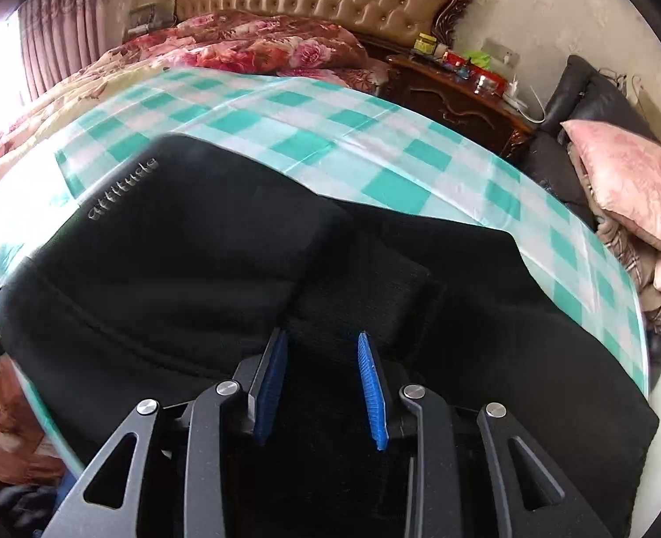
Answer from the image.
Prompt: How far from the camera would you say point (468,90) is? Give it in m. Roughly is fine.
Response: 0.70 m.

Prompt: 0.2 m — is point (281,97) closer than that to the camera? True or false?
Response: False.

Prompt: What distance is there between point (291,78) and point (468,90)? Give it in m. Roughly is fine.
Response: 0.66 m.

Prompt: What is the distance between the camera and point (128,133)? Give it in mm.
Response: 286 mm.

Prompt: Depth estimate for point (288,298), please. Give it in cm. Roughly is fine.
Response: 13 cm.

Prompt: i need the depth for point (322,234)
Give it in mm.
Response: 145 mm.

